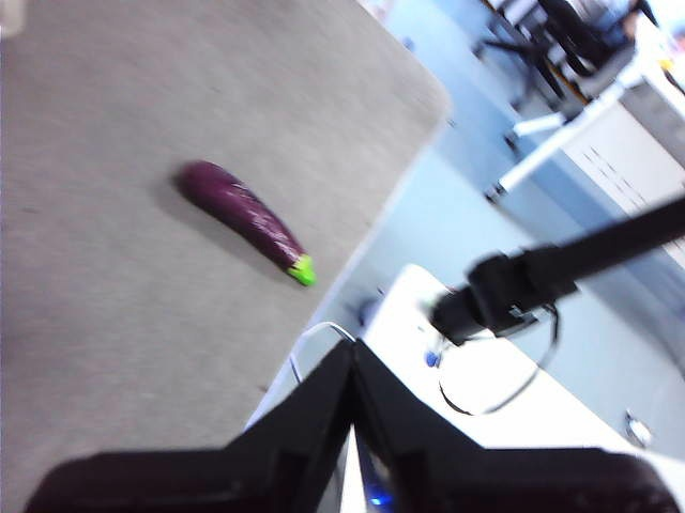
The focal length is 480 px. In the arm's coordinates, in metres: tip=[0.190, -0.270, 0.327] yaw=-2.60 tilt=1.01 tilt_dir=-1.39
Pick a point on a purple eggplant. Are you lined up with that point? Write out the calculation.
Purple eggplant: at (242, 217)
Going straight down, the gripper lands at: (143, 498)
Error right in the image ≈ 0.035 m
Error up in the image ≈ 0.251 m
Image right, in the arm's axes = (cos(yaw), sin(yaw)) = (cos(-2.60), sin(-2.60)) = (-0.857, -0.516)
Image up, in the arm's axes = (-sin(yaw), cos(yaw)) = (0.516, -0.857)
Move = error right · image right + error up · image up = 0.035 · (-0.857, -0.516) + 0.251 · (0.516, -0.857) = (0.100, -0.233) m
Goal = tip + move = (0.190, -0.270) + (0.100, -0.233) = (0.290, -0.503) m
Distance to move = √(0.100² + (-0.233)²) = 0.254 m
Lined up (within 0.02 m)? 0.254 ≥ 0.02, so no
